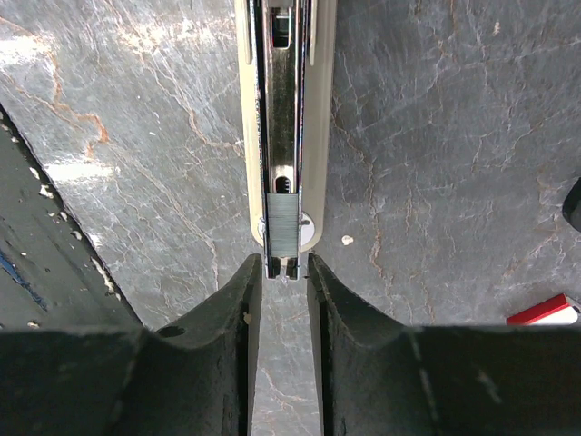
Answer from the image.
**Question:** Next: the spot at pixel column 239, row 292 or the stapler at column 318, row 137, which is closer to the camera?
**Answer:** spot at pixel column 239, row 292

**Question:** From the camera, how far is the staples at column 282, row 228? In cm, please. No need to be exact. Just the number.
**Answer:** 14

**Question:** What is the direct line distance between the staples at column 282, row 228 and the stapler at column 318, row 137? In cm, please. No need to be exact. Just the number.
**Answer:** 4

